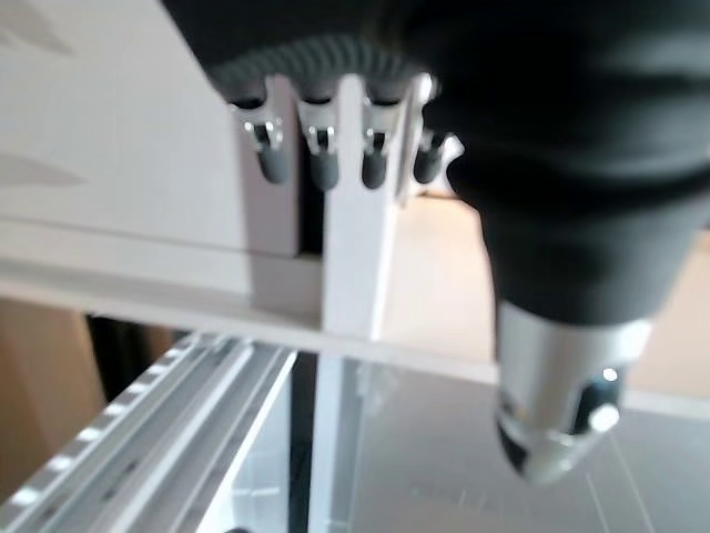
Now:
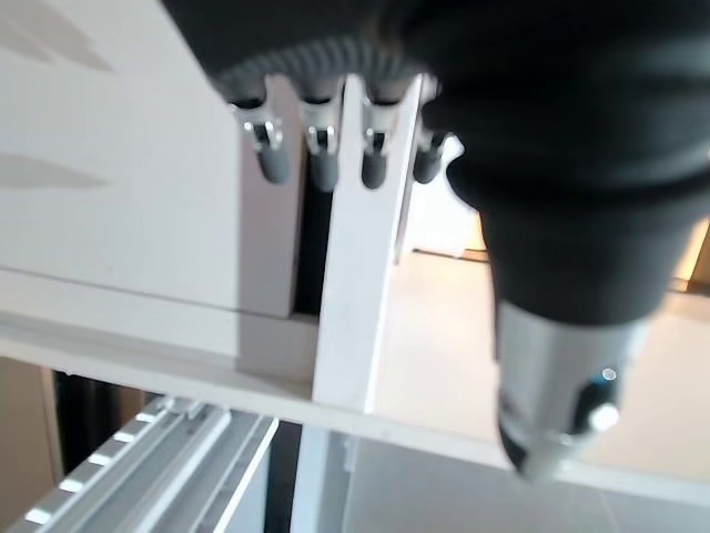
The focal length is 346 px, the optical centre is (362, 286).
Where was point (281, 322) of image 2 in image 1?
[288, 262]
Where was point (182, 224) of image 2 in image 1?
[183, 168]
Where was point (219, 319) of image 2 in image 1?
[230, 260]
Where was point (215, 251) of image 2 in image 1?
[219, 194]
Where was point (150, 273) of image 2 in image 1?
[159, 218]
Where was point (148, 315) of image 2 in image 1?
[163, 259]
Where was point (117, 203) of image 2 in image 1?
[116, 149]
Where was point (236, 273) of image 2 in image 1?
[242, 216]
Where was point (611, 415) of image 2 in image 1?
on the gripper
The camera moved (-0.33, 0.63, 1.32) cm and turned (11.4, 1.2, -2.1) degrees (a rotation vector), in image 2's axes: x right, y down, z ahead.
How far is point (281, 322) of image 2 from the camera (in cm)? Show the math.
Same point in image 1: (288, 262)
Lens distortion: small
Corrected for the turn = (288, 262) rotated by (-11.4, -1.2, 2.1) degrees = (280, 328)
Parallax in y = 328 − 322 = 6 px, too small to triangulate
Estimated depth ≈ 30.2 cm
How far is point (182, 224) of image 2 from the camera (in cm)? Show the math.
Same point in image 1: (183, 168)
Lens distortion: small
Corrected for the turn = (183, 168) rotated by (-11.4, -1.2, 2.1) degrees = (186, 234)
Parallax in y = 234 − 224 = 10 px
Pixels from centre = 234 − 286 = -52 px
Depth = (focal length × move down − pixels from centre × move ahead) ÷ parallax = (346 × 0.63 − (-52) × 1.32) ÷ 10 = (217.98 − (-68.64)) ÷ 10 = 286.62 ÷ 10 = 28.7 cm
